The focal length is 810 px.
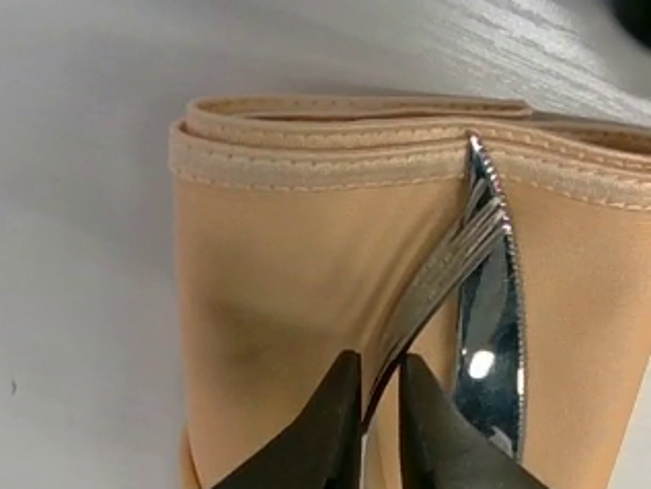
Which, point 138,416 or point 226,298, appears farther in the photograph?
point 138,416

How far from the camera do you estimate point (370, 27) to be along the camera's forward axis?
0.148 m

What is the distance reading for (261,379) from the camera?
0.514 ft

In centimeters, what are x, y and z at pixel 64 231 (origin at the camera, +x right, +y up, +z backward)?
(-5.2, 0.3, -16.8)

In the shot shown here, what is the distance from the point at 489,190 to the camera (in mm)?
140

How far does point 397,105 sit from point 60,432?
4.21 inches

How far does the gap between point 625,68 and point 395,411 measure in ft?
0.257

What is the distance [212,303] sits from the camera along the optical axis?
6.01 inches

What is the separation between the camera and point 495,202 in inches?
5.53

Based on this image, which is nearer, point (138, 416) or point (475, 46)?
point (475, 46)

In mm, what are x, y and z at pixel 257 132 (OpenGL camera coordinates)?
(-11, 19, -138)

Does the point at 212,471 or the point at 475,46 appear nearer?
the point at 475,46

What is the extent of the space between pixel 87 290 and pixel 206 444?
0.041m

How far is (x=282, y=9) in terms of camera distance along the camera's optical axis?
0.487 feet

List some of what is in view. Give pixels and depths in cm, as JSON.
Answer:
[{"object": "knife", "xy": [491, 333], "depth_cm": 14.9}, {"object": "case", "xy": [294, 241], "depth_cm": 14.5}, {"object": "fork", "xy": [448, 272], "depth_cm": 14.6}]

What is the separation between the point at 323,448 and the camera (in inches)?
3.73

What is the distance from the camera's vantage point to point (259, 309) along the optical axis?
5.95 inches

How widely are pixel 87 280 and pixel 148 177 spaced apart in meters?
0.027
